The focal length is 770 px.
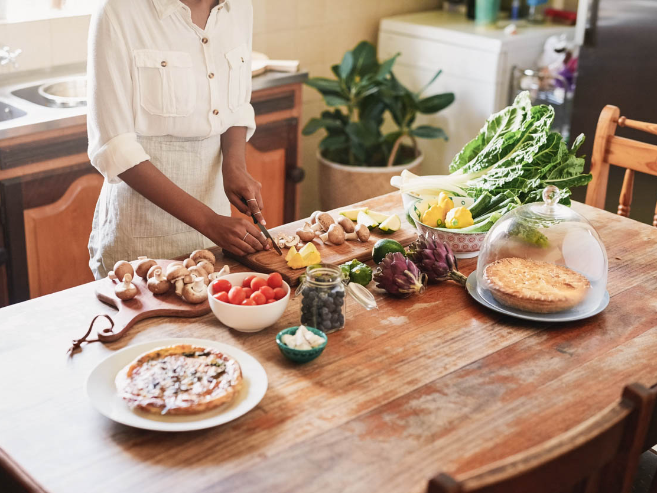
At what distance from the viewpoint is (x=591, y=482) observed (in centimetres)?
101

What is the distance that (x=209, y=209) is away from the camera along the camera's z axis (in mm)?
1716

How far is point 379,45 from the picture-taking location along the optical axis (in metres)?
3.85

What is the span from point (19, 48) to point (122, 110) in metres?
1.42

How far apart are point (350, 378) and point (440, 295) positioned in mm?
387

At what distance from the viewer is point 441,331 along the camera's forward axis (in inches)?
56.9

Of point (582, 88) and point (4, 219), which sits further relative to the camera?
point (582, 88)

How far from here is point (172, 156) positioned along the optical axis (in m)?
1.89

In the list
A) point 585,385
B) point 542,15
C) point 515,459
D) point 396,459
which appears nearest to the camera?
point 515,459

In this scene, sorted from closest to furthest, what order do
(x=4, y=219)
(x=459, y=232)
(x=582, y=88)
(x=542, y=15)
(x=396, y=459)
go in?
(x=396, y=459), (x=459, y=232), (x=4, y=219), (x=582, y=88), (x=542, y=15)

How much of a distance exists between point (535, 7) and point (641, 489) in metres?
2.83

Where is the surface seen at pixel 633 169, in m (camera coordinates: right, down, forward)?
(0.88, -0.22, 2.25)

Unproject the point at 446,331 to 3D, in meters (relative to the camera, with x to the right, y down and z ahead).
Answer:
(0.22, 0.16, 1.44)

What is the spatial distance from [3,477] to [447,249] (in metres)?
0.95

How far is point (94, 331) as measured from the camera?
4.53 ft

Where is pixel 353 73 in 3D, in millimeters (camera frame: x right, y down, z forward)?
(112, -772, 3439)

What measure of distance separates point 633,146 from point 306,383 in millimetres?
1420

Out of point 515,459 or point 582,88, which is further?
point 582,88

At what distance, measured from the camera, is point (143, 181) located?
1.73 metres

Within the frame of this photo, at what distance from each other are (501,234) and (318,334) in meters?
0.49

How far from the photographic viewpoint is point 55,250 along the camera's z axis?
2554mm

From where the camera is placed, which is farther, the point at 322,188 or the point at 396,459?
the point at 322,188

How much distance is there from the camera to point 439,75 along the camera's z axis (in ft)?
11.9
